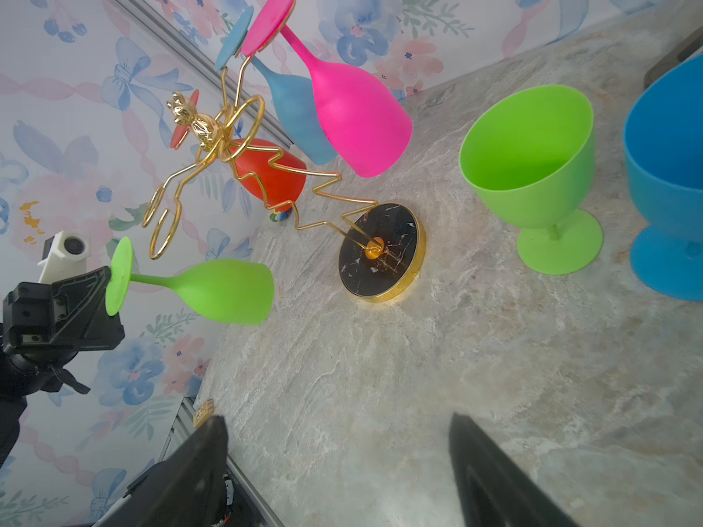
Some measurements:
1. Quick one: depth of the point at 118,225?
60.8 centimeters
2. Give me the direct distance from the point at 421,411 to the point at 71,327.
40.5 centimeters
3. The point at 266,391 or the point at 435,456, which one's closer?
the point at 435,456
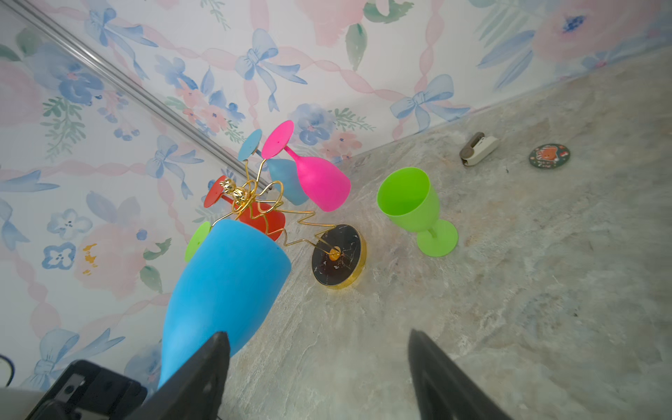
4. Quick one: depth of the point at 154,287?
69.9 centimeters
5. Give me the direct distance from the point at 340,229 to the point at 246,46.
47.3 centimeters
